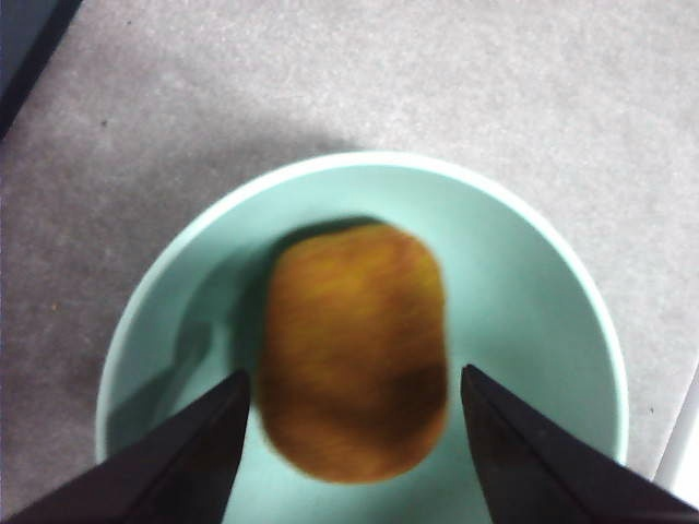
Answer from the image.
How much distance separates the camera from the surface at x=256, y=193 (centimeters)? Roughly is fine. 11 centimeters
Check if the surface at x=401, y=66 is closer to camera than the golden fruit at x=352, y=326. no
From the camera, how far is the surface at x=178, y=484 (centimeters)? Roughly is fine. 8 centimeters
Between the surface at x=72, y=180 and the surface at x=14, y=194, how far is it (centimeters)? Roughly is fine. 2 centimeters
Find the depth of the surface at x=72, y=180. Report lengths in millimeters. 159 millimeters
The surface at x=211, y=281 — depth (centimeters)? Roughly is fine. 13 centimeters
